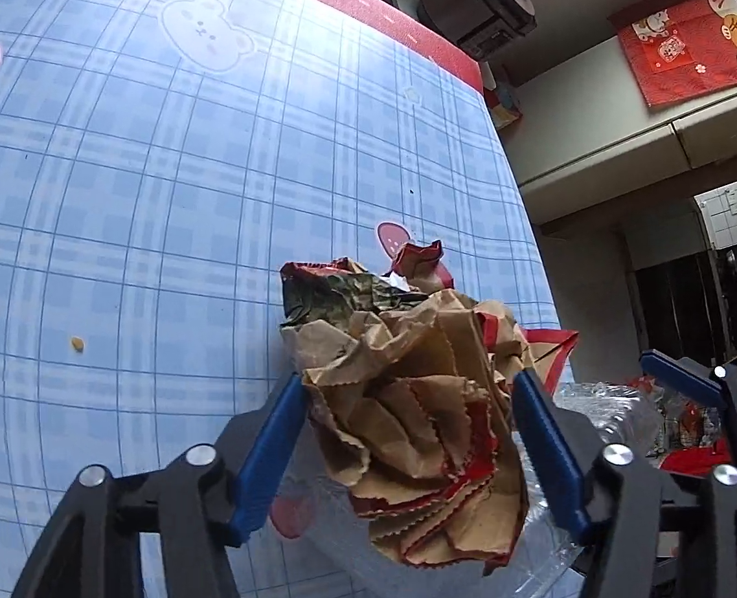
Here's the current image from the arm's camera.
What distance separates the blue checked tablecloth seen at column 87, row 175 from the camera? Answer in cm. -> 13.7
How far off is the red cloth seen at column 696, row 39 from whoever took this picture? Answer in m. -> 0.791
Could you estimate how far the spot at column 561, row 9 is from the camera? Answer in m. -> 1.088
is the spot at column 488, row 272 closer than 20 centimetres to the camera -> no
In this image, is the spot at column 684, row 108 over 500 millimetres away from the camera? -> yes
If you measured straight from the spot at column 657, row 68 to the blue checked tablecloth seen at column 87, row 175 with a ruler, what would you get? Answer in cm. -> 155.8
